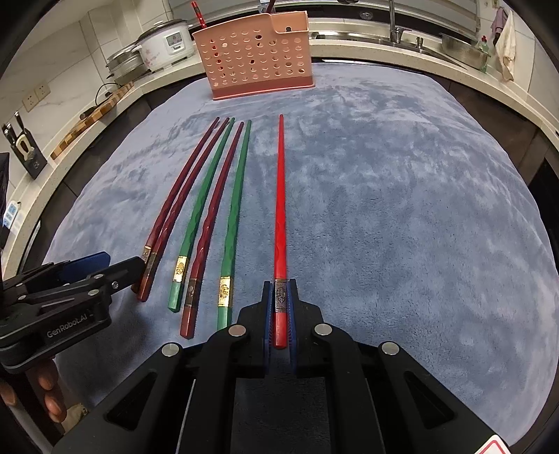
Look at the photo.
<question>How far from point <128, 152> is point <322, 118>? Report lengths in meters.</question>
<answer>It's about 0.315 meters.</answer>
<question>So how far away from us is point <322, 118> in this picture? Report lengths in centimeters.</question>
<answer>Close to 22.0 centimeters.</answer>
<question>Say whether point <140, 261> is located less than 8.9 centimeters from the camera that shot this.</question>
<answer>no</answer>
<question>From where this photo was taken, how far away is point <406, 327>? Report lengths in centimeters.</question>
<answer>Depth: 9.9 centimeters.</answer>
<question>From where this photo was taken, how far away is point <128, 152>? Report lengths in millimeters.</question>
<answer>Somewhere near 284 millimeters.</answer>
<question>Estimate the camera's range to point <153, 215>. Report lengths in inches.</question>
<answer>Estimated at 7.1 inches.</answer>
